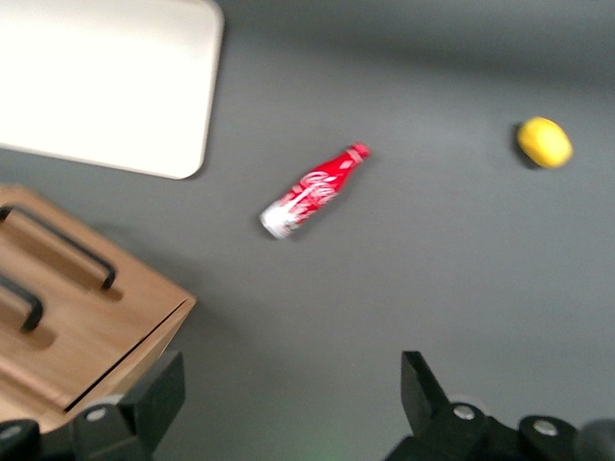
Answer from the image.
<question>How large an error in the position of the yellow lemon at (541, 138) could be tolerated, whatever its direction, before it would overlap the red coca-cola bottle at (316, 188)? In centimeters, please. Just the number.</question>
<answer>24</answer>
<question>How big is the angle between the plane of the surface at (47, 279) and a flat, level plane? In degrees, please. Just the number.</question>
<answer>86</answer>
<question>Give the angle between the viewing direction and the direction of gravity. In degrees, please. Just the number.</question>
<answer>9</answer>
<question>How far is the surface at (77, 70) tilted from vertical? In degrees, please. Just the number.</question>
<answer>89</answer>
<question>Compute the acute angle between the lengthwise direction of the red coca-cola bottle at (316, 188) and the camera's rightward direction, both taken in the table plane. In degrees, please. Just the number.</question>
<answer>41</answer>
